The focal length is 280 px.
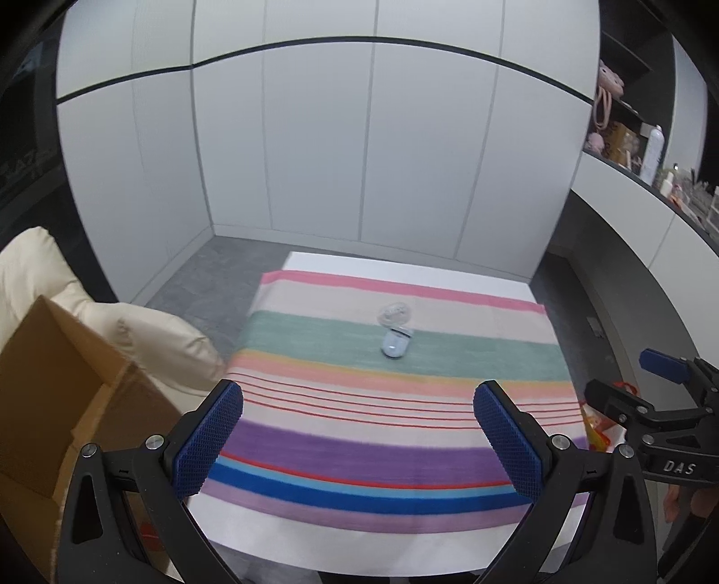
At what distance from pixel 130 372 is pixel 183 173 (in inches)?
53.14

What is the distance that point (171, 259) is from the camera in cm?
117.6

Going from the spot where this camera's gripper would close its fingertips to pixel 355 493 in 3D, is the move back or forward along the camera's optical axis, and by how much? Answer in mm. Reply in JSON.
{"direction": "forward", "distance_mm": 127}

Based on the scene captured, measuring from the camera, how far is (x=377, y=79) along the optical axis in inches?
31.20

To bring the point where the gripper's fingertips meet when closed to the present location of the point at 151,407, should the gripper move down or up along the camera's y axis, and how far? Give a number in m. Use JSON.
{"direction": "down", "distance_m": 0.065}

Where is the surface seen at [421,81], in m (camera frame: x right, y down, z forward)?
(0.240, -0.832, 0.762)

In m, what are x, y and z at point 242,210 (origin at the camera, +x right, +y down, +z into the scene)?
(-0.620, -0.506, 1.335)

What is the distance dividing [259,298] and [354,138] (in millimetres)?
851

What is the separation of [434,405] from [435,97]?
1.040m

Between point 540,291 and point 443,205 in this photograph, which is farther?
point 540,291

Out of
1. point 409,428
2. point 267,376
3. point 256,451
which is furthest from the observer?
point 267,376

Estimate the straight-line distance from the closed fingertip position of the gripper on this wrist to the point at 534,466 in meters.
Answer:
0.090

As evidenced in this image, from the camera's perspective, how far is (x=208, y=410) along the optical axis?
3.16 inches

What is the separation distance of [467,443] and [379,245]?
111.9 cm

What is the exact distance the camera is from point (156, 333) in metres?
0.322

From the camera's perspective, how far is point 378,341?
0.421 meters

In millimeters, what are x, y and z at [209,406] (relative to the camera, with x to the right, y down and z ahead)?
(-52, 36, 82)

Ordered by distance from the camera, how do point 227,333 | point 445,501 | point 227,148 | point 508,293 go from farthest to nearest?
point 227,148, point 227,333, point 508,293, point 445,501

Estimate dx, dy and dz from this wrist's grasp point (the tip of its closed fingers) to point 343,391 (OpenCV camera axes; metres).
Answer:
(-0.018, 0.083, 0.225)

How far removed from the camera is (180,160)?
1.025m

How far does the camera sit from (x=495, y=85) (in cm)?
69.0

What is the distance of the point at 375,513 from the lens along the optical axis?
240mm

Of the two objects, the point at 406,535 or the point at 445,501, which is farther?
the point at 445,501

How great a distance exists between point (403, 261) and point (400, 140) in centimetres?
59.9

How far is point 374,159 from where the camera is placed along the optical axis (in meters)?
1.033

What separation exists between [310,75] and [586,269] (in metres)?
1.919

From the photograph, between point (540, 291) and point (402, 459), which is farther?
point (540, 291)
